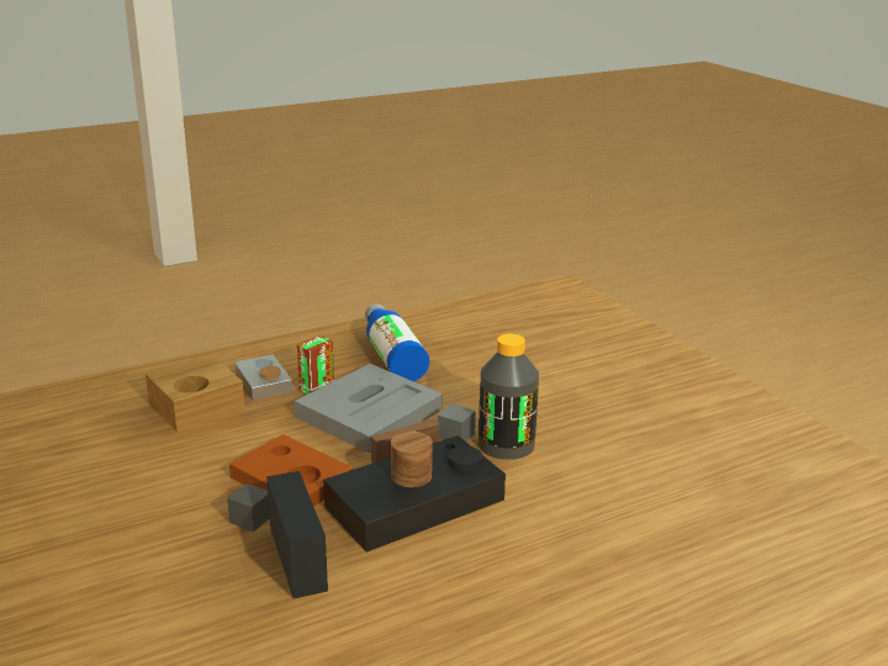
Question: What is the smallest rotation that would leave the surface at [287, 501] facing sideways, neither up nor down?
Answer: 90 deg

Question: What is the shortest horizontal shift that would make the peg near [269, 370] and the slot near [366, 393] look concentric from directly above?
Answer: 13.7 centimeters

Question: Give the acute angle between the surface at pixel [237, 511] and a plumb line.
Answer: 0 deg

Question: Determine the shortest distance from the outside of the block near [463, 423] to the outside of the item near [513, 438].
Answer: 0.9 centimeters

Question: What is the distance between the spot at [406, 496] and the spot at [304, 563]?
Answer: 14.2 centimeters

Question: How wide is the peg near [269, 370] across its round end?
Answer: 2.6 centimeters

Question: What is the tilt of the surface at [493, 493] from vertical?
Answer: 0 deg

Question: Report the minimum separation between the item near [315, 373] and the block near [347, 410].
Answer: 1.8 centimeters

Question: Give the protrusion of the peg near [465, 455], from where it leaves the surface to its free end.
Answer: 0.8 centimeters

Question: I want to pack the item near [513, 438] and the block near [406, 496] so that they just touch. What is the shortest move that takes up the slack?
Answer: 3.5 centimeters

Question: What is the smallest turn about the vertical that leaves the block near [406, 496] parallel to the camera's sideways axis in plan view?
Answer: 33 deg

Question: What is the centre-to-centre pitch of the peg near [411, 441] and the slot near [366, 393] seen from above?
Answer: 20.3 centimeters

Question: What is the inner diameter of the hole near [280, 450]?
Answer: 2.2 centimeters

